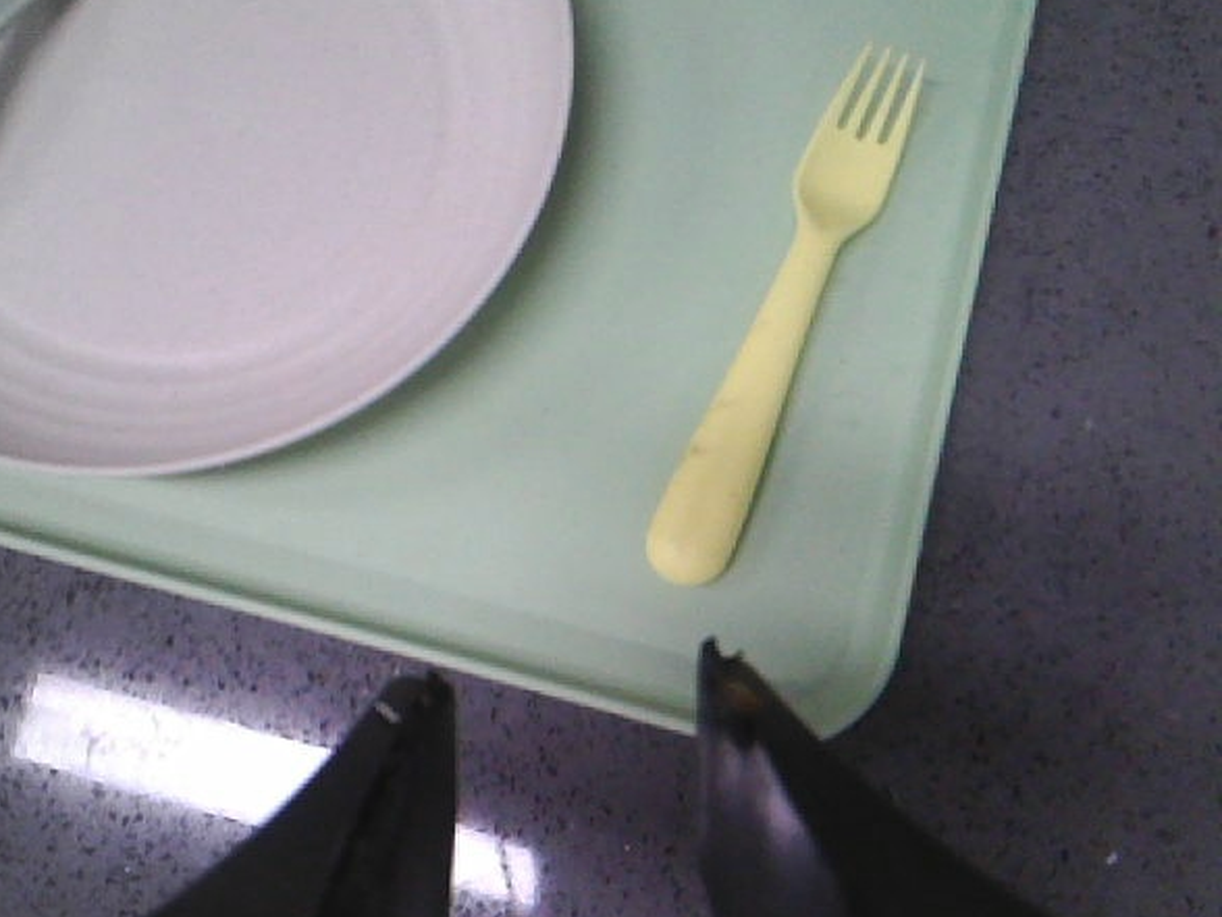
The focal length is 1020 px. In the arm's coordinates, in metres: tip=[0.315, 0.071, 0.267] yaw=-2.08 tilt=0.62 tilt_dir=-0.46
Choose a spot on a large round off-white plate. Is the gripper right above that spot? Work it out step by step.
Large round off-white plate: at (235, 204)
Where the gripper would land: (598, 742)
Error right in the picture: about -0.098 m
Error up in the picture: about 0.149 m
Picture right, in the arm's axes = (cos(yaw), sin(yaw)) = (cos(-2.08), sin(-2.08)) = (-0.487, -0.873)
Picture up, in the arm's axes = (-sin(yaw), cos(yaw)) = (0.873, -0.487)
Move = error right * picture right + error up * picture up = -0.098 * (-0.487, -0.873) + 0.149 * (0.873, -0.487) = (0.178, 0.013) m
Goal = tip + move = (0.315, 0.071) + (0.178, 0.013) = (0.493, 0.084) m
Distance to move = sqrt(0.178^2 + 0.013^2) = 0.178 m
Lined up (within 0.02 m)? 0.178 >= 0.02, so no
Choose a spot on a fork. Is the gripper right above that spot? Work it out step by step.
Fork: at (844, 173)
Where the gripper would land: (598, 742)
Error right in the picture: about 0.074 m
Error up in the picture: about 0.154 m
Picture right, in the arm's axes = (cos(yaw), sin(yaw)) = (cos(-2.08), sin(-2.08)) = (-0.487, -0.873)
Picture up, in the arm's axes = (-sin(yaw), cos(yaw)) = (0.873, -0.487)
Move = error right * picture right + error up * picture up = 0.074 * (-0.487, -0.873) + 0.154 * (0.873, -0.487) = (0.098, -0.140) m
Goal = tip + move = (0.315, 0.071) + (0.098, -0.140) = (0.413, -0.069) m
Distance to move = sqrt(0.098^2 + (-0.140)^2) = 0.171 m
Lined up (within 0.02 m)? 0.171 >= 0.02, so no
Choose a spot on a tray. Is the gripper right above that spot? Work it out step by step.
Tray: at (458, 527)
Where the gripper would land: (598, 742)
Error right in the picture: about -0.036 m
Error up in the picture: about 0.057 m
Picture right, in the arm's axes = (cos(yaw), sin(yaw)) = (cos(-2.08), sin(-2.08)) = (-0.487, -0.873)
Picture up, in the arm's axes = (-sin(yaw), cos(yaw)) = (0.873, -0.487)
Move = error right * picture right + error up * picture up = -0.036 * (-0.487, -0.873) + 0.057 * (0.873, -0.487) = (0.067, 0.004) m
Goal = tip + move = (0.315, 0.071) + (0.067, 0.004) = (0.382, 0.075) m
Distance to move = sqrt(0.067^2 + 0.004^2) = 0.067 m
Lined up (within 0.02 m)? 0.067 >= 0.02, so no
